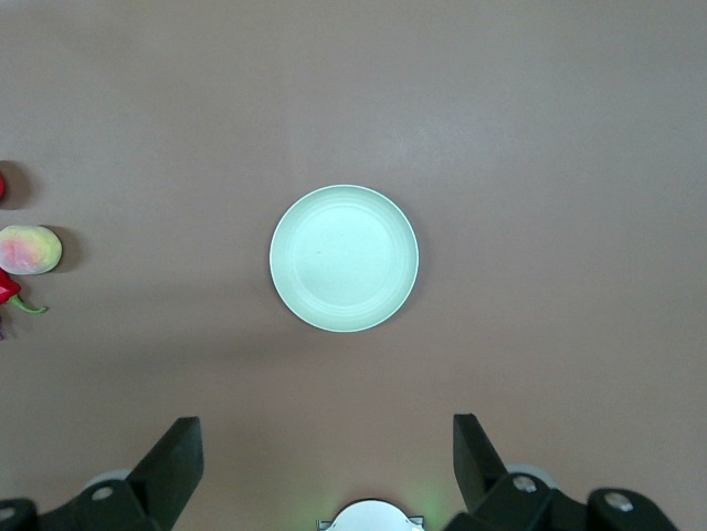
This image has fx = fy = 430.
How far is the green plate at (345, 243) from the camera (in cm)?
65.7
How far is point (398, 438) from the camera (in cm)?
71.7
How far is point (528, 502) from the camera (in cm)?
9.7
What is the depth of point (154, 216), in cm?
65.8
